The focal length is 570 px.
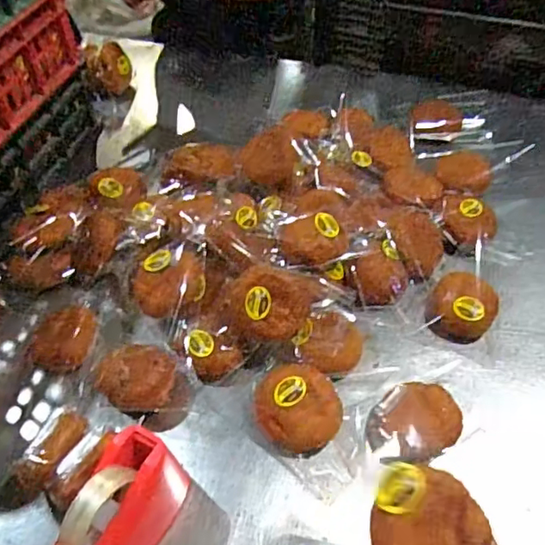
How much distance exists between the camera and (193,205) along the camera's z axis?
2.795 feet

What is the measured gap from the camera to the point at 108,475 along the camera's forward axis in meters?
0.564

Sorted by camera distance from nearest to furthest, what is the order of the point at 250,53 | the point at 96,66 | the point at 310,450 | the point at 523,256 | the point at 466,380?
the point at 310,450 → the point at 466,380 → the point at 523,256 → the point at 96,66 → the point at 250,53

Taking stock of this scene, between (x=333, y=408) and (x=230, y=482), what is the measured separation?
0.481 ft

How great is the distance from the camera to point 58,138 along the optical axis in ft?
3.319

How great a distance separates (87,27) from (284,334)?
2279mm

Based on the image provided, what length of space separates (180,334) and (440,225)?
1.392 ft

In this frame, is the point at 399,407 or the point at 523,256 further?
the point at 523,256

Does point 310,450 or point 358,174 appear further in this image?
point 358,174

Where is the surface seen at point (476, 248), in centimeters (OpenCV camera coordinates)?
(28.9, -3.3, 80.0)

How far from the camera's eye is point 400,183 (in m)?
0.917

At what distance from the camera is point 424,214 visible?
2.874 ft

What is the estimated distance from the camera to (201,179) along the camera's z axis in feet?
2.889

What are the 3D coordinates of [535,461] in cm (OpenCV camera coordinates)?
(31.8, 22.9, 68.5)

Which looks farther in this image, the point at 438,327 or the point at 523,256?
the point at 523,256

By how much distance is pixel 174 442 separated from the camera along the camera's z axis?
690 mm

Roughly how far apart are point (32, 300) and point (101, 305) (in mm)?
103

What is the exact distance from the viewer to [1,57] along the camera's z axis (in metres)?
0.849

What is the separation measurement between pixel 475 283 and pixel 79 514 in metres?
0.573

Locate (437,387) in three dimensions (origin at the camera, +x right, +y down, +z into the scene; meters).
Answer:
(0.207, 0.143, 0.706)

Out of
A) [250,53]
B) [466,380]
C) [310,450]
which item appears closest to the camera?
[310,450]

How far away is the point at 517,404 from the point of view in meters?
0.724

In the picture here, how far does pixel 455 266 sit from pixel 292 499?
0.396 metres
